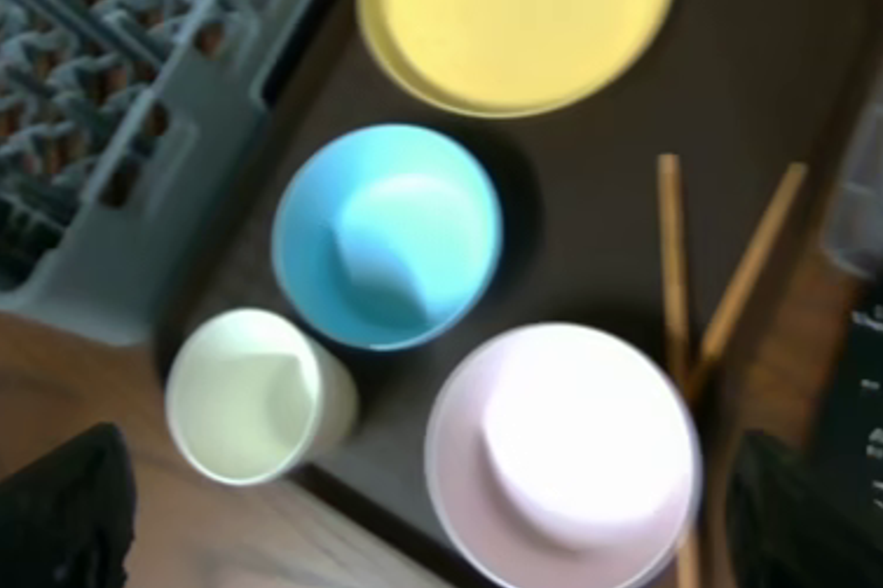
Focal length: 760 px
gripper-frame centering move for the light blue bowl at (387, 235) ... Left by 2.0 centimetres, down by 12.0 centimetres.
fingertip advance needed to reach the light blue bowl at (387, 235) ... 32.1 centimetres.
